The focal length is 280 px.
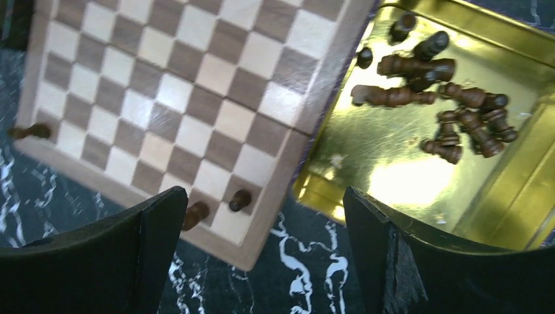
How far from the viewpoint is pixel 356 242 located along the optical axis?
125 mm

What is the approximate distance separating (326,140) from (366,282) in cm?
15.5

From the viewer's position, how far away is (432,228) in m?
0.088

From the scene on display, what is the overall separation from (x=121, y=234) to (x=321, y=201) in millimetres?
185

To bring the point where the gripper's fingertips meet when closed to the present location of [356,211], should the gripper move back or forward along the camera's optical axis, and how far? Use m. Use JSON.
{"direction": "back", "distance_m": 0.025}

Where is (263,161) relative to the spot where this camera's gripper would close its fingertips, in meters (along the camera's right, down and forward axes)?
(-0.005, -0.016, 0.098)

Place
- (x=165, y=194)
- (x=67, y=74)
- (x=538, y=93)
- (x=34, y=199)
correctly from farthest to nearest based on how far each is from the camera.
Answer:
(x=34, y=199), (x=67, y=74), (x=538, y=93), (x=165, y=194)

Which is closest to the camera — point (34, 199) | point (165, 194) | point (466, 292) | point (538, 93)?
point (466, 292)

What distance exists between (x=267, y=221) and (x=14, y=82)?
0.326m

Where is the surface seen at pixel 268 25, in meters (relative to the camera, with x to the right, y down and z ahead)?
(-0.007, -0.108, 0.226)

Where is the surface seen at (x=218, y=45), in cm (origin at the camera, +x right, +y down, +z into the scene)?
(-5.0, -9.6, 23.7)

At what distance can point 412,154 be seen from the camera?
24.1 cm

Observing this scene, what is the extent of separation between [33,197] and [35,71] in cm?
15.7

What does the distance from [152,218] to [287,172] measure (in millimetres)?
148

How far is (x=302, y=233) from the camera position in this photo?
0.915 ft

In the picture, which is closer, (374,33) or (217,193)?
(374,33)

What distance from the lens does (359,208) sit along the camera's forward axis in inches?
4.73

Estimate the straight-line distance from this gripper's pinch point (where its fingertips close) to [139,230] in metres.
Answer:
0.065

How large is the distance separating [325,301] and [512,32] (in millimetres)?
273

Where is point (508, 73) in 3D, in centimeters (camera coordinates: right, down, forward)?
(17.9, -6.7, 21.7)

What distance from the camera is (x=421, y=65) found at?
0.211 m

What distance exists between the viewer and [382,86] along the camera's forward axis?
0.767ft

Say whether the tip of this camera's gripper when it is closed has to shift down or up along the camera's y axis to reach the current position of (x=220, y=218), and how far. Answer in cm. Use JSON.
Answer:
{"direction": "down", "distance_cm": 3.8}

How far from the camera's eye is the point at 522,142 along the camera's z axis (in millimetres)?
223

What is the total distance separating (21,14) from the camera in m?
0.260

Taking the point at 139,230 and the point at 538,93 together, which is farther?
the point at 538,93

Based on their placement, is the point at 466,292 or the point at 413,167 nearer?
the point at 466,292
